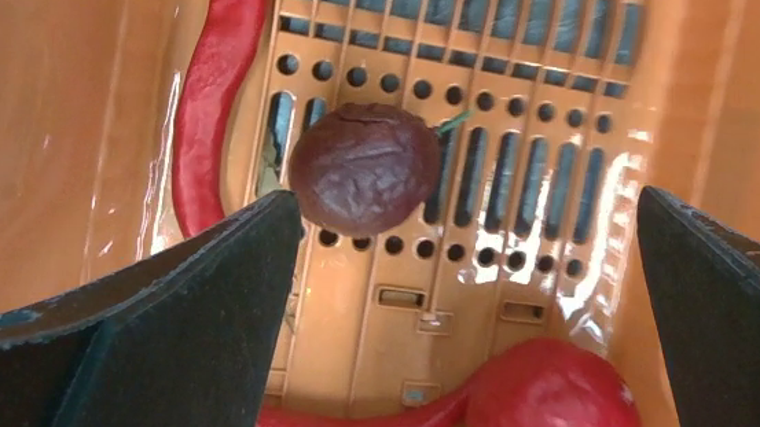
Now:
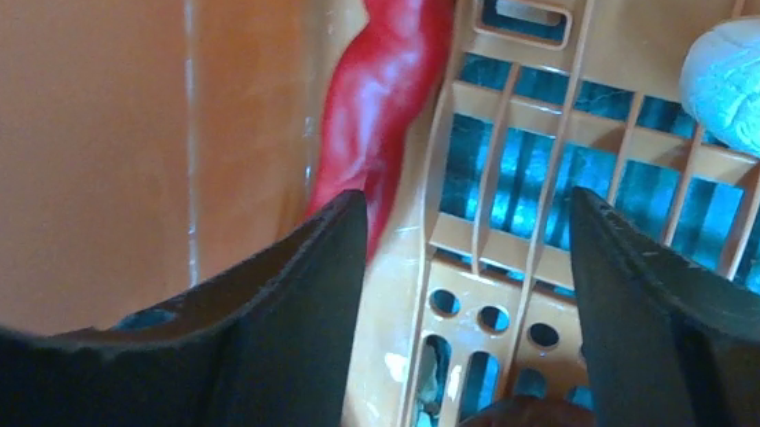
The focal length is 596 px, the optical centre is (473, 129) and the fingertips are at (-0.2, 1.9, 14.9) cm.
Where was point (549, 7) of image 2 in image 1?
out of view
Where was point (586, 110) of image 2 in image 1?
out of view
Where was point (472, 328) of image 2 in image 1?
[308, 80]
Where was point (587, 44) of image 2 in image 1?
out of view
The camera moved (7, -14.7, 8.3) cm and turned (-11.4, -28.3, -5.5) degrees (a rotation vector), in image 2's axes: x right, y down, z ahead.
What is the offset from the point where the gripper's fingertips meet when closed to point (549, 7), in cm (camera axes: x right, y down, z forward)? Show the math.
In image 1: out of view, so can't triangulate
Depth by eye ≈ 15.5 cm
Right of the camera = (x - centre x) * depth / focal length = (549 - 473) * 15.5 / 596 = 2.0 cm
Down from the camera = (y - centre y) * depth / focal length = (7 - 129) * 15.5 / 596 = -3.2 cm
Offset = (right, down, depth) - fingertips = (2.0, -3.2, 15.5) - (-0.2, 1.9, 14.9) = (2.2, -5.1, 0.6) cm
Between the fingers? no
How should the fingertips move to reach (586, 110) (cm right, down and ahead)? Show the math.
In image 1: out of view, so can't triangulate
Depth by eye ≈ 16.2 cm
Right of the camera = (x - centre x) * depth / focal length = (586 - 473) * 16.2 / 596 = 3.1 cm
Down from the camera = (y - centre y) * depth / focal length = (110 - 129) * 16.2 / 596 = -0.5 cm
Offset = (right, down, depth) - fingertips = (3.1, -0.5, 16.2) - (-0.2, 1.9, 14.9) = (3.3, -2.4, 1.3) cm
Between the fingers? no
